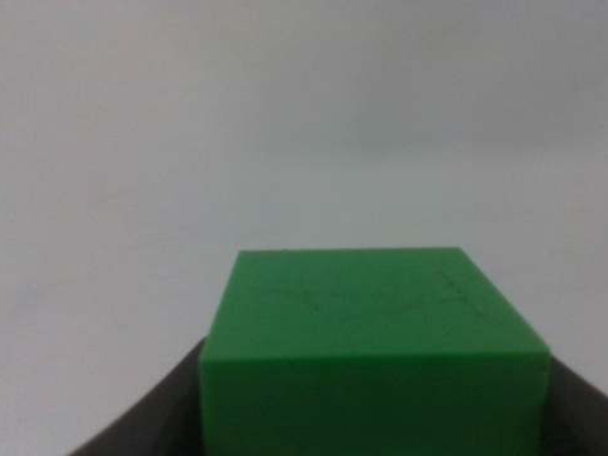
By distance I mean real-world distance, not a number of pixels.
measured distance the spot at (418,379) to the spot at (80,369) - 0.157 m
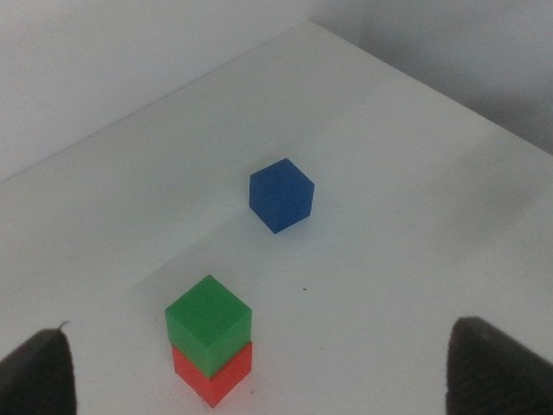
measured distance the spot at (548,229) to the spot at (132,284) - 0.458 m
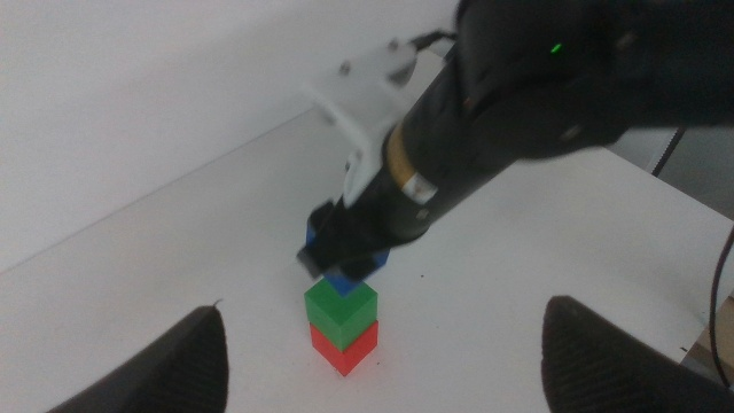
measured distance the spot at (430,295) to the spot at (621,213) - 0.292 m
